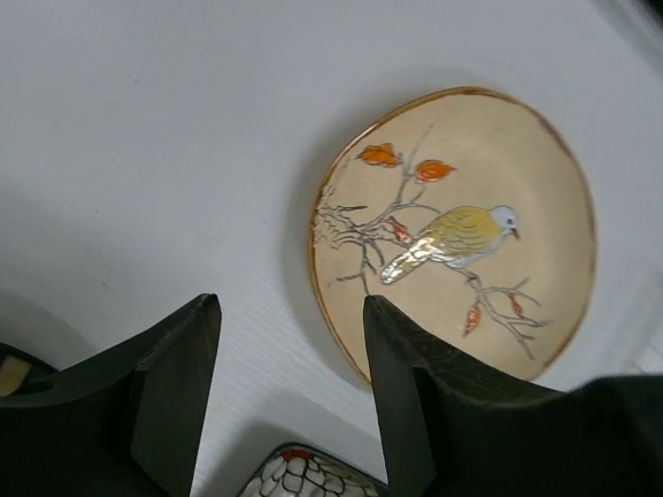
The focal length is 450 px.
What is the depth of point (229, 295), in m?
0.26
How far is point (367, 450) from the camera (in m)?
0.28
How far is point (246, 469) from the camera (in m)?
0.26
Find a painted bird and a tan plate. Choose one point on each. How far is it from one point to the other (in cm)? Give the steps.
Painted bird: pixel (463, 235), depth ≈ 28.9 cm
Tan plate: pixel (454, 212), depth ≈ 28.6 cm
Difference in the image plane ≈ 1.6 cm
Depth difference = 28.9 - 28.6 = 0.3 cm
Total distance = √(difference in the image plane² + depth difference²) = √(1.6² + 0.3²) = 1.6 cm
